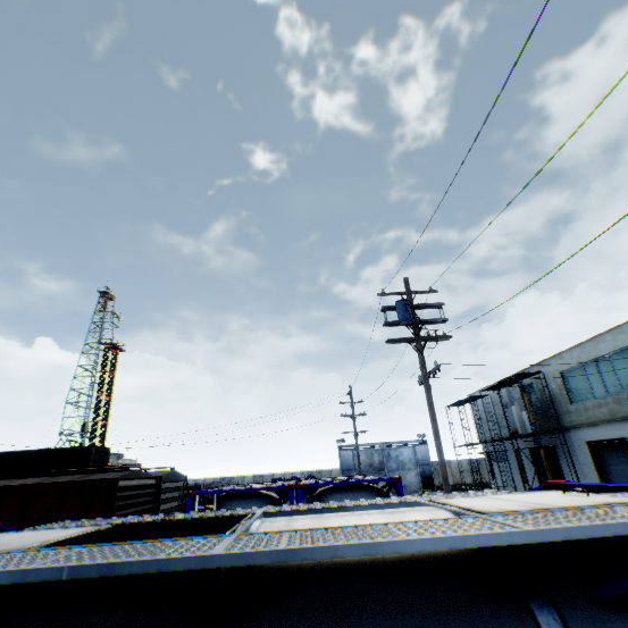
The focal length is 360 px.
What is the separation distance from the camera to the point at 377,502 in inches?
147

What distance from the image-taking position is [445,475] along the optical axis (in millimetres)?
11388

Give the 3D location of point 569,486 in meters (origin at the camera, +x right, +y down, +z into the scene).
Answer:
(2.80, 1.91, 4.06)

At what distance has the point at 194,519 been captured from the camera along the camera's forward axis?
3539 millimetres

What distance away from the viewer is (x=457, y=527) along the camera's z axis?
2085 millimetres

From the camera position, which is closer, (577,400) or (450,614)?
(450,614)

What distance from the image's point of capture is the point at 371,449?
47.2 metres

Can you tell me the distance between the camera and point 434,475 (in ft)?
152

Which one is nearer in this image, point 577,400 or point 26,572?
point 26,572

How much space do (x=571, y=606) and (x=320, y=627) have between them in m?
1.30

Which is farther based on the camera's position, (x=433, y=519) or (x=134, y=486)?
(x=134, y=486)

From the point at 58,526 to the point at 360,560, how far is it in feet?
10.4

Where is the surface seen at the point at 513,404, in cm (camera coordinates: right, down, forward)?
(1514, 695, 2796)

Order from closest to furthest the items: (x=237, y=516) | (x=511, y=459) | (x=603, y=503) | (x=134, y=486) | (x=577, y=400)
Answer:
1. (x=603, y=503)
2. (x=237, y=516)
3. (x=134, y=486)
4. (x=577, y=400)
5. (x=511, y=459)

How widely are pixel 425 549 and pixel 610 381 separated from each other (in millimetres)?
27598

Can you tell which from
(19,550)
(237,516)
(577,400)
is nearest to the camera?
(19,550)

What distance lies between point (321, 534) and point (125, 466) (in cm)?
1235

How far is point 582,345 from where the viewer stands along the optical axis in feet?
80.7

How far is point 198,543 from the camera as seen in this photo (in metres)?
2.13

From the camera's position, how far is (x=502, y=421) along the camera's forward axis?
114 feet

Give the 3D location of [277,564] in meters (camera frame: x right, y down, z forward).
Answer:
(-0.22, 1.52, 2.19)

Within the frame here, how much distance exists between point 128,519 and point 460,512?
3.34 meters

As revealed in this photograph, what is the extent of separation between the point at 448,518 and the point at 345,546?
3.10ft
